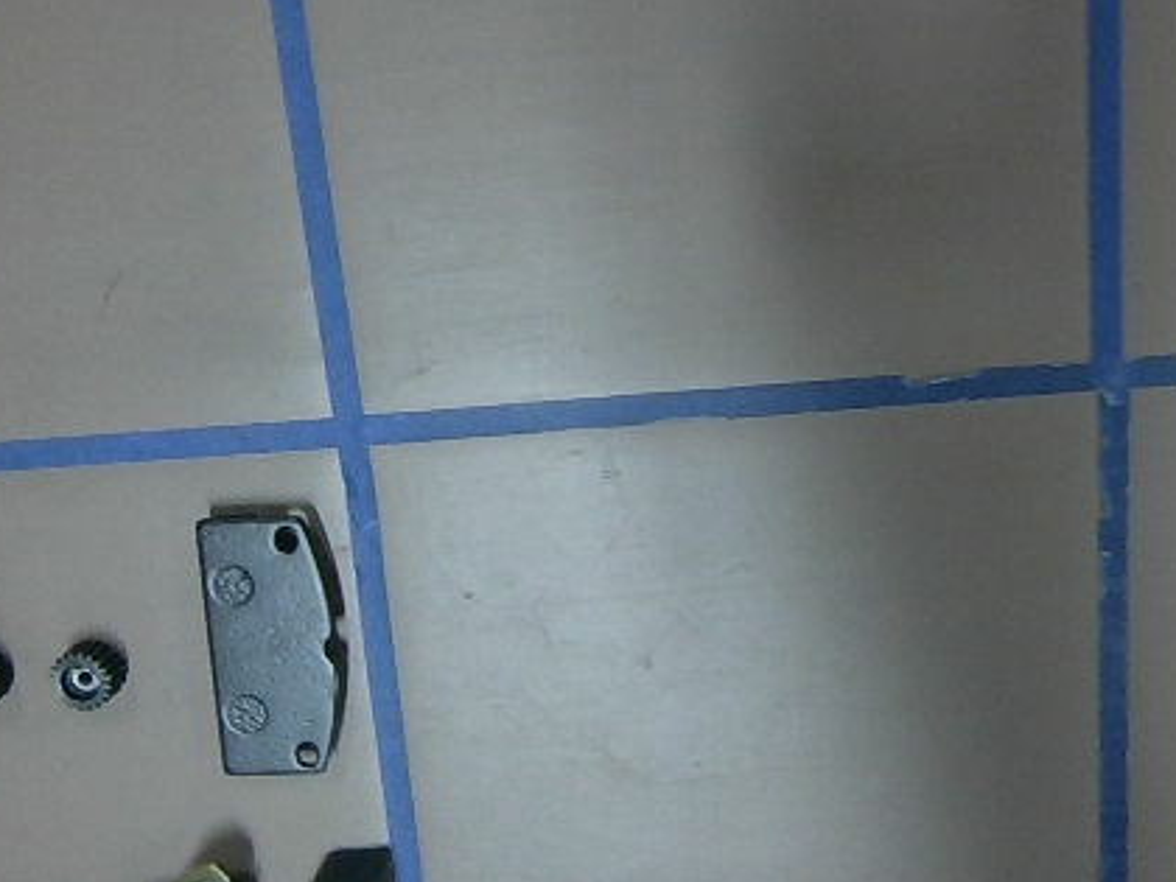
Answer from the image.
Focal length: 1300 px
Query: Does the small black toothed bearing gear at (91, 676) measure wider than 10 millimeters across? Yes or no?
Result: Yes
